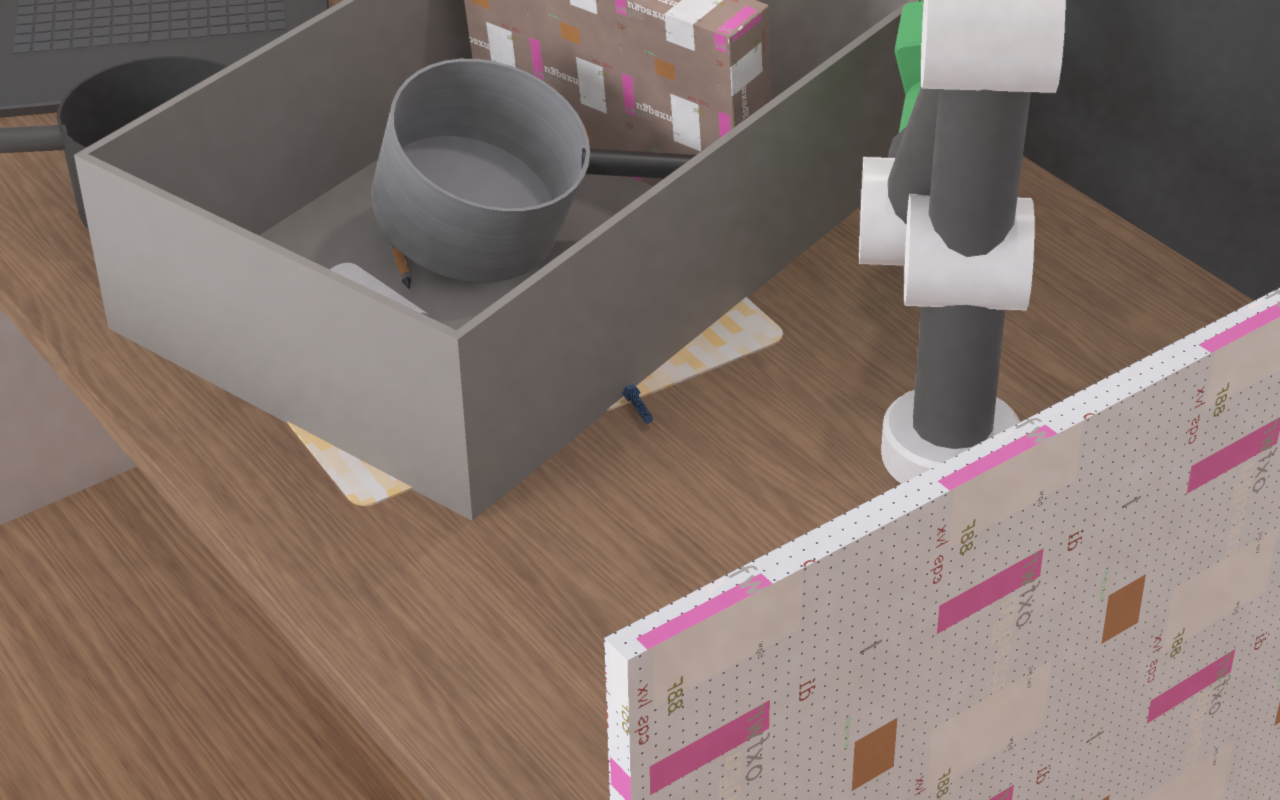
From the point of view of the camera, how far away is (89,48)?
2267 millimetres

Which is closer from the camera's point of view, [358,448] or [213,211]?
[358,448]

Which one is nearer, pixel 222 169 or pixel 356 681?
pixel 356 681

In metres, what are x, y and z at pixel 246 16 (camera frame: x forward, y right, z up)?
(2.311, -0.391, 0.381)

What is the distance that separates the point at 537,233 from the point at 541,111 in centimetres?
13.2

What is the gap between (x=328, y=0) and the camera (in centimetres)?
235.8

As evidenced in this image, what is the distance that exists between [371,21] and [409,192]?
0.219 metres

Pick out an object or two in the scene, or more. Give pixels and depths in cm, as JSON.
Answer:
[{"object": "pot", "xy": [487, 161], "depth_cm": 203.7}, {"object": "bolt", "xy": [637, 402], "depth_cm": 182.5}]

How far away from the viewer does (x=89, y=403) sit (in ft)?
6.161

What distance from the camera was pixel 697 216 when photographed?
1832 millimetres

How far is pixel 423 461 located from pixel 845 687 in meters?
0.519

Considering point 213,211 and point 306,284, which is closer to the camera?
point 306,284

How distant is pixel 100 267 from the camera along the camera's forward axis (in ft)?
6.194

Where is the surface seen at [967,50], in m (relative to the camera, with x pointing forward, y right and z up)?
(1.479, 0.208, 0.222)

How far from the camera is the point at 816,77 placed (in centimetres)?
190.1

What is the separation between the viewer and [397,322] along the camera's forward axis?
1.665 m

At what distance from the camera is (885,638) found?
1.312 metres

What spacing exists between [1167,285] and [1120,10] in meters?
0.233
